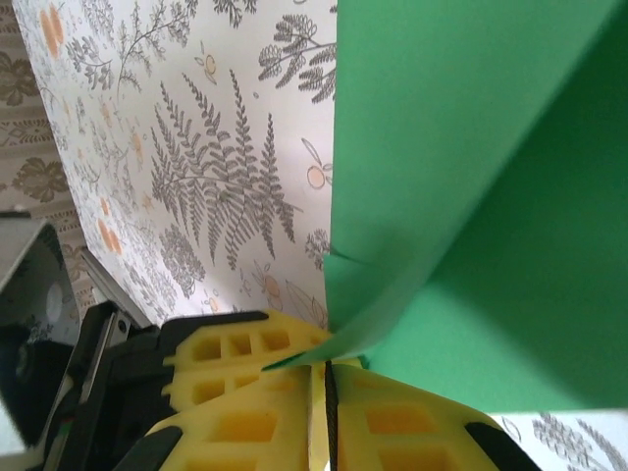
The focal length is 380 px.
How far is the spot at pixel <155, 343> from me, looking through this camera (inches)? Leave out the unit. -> 5
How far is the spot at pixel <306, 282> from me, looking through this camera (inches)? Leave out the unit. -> 6
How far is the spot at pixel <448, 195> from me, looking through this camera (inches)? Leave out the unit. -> 4
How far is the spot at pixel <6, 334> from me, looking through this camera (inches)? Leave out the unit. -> 3
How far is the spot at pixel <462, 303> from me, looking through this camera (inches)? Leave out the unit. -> 4
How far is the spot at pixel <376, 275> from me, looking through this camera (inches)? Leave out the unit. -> 5
